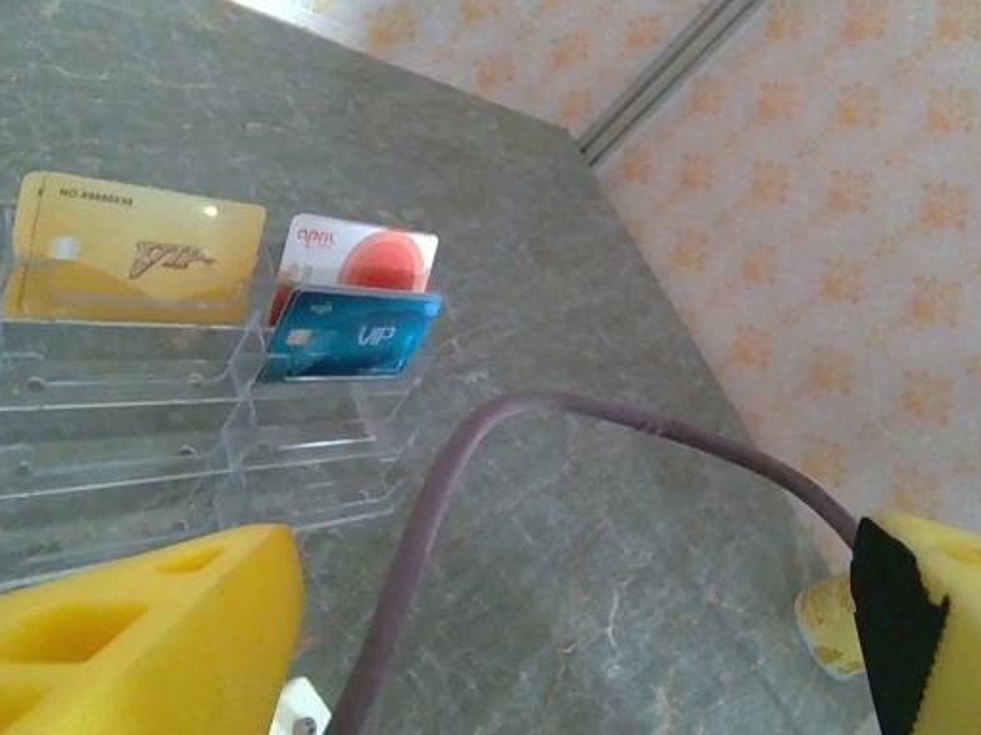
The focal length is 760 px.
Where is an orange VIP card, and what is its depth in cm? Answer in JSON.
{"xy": [137, 254], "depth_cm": 30.1}
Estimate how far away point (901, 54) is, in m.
0.776
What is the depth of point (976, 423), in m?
0.697
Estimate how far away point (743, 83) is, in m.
0.889
